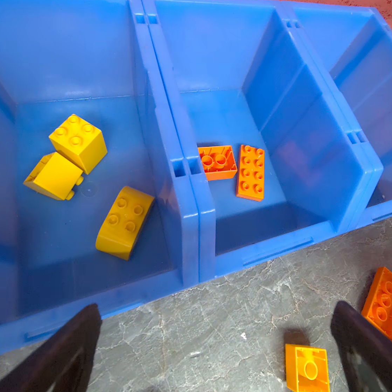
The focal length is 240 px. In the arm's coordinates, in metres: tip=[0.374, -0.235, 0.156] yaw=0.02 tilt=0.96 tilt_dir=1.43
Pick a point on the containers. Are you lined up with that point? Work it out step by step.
Containers: at (191, 209)
Spot straight below the gripper: (177, 314)
Gap right in the image ≈ -0.007 m, ignoring height (the point only appears right of the landing spot because of the viewpoint)
Gap up in the image ≈ 0.054 m
Image right, in the arm's axes = (cos(yaw), sin(yaw)) = (cos(0.02), sin(0.02)) = (1.000, 0.020)
Image up, in the arm's axes = (-sin(yaw), cos(yaw)) = (-0.020, 1.000)
Move = gap right × image right + gap up × image up = -0.007 × (1.000, 0.020) + 0.054 × (-0.020, 1.000) = (-0.008, 0.054) m
Target = tip + move = (0.374, -0.235) + (-0.008, 0.054) = (0.366, -0.181) m
Length of the move = √((-0.008)² + 0.054²) = 0.055 m
Lined up (within 0.02 m)? 0.055 ≥ 0.02, so no
